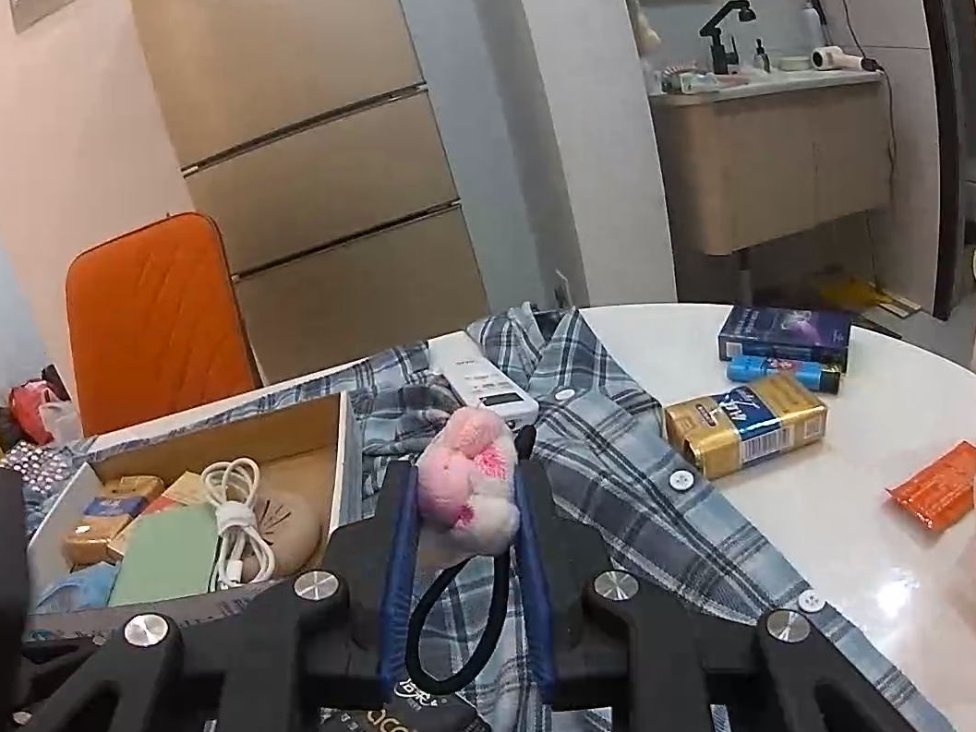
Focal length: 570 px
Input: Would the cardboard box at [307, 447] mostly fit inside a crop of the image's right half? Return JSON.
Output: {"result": "no"}
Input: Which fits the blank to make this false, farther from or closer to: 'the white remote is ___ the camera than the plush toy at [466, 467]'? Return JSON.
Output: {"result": "closer to"}
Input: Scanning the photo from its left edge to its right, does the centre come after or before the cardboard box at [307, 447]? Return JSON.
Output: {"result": "after"}
